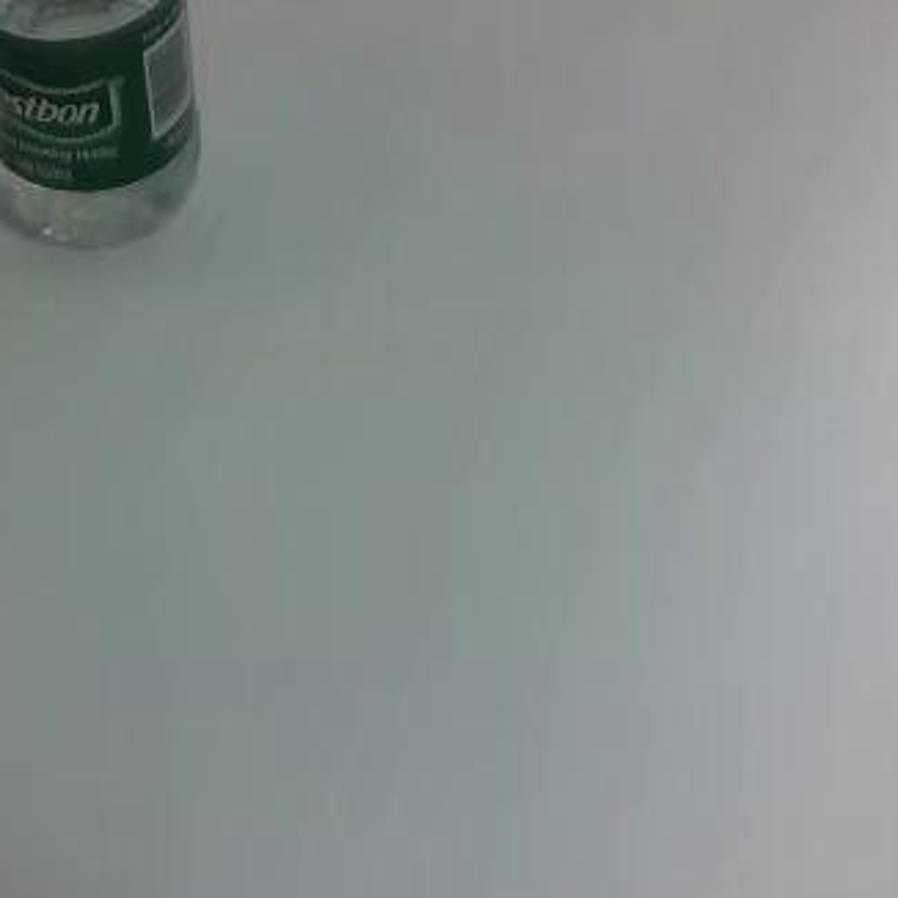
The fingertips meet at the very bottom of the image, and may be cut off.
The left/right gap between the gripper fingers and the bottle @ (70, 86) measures 2.1 in to the left.
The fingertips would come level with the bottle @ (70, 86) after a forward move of 12.8 in.
